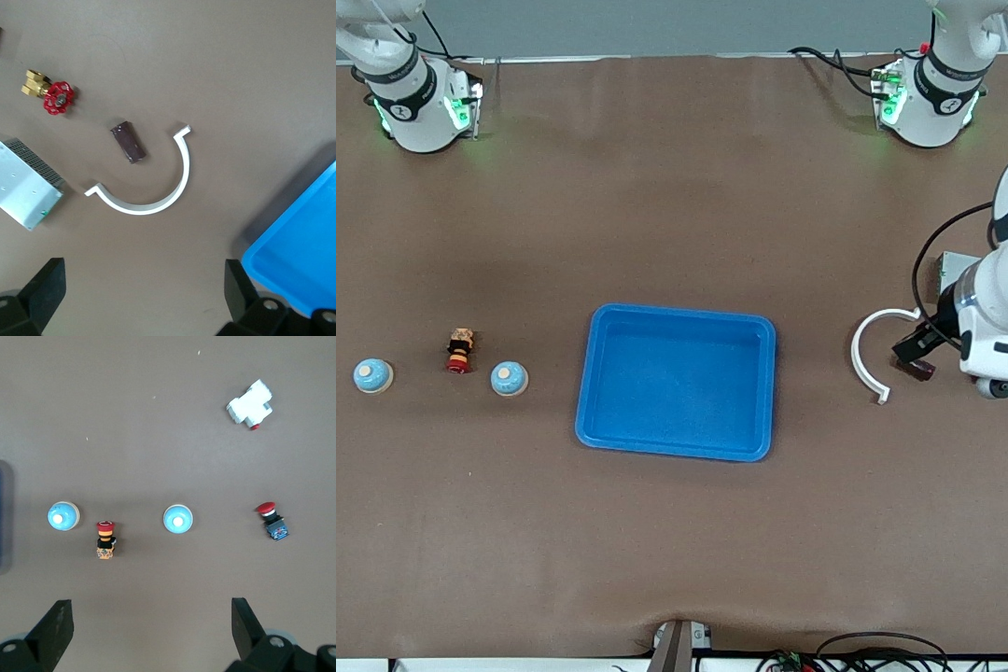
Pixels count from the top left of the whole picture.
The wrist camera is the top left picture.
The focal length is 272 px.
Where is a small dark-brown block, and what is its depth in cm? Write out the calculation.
Position in the image: (128, 143)
Endpoints: (118, 124), (139, 160)
Size in the image = sqrt((139 - 118)**2 + (160 - 124)**2) = 42 px
Physical size ~ 6.2 cm
Depth = focal length * physical size / size in the image = 272 * 6.2 / 42 = 40.2 cm
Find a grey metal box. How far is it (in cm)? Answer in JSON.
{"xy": [17, 184], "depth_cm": 43.3}
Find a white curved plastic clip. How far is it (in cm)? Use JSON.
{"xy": [160, 205], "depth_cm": 43.6}
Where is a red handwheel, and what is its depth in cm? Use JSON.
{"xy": [50, 94], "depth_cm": 37.7}
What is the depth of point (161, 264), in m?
0.495
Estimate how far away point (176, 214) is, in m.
0.462
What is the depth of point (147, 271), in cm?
50.3
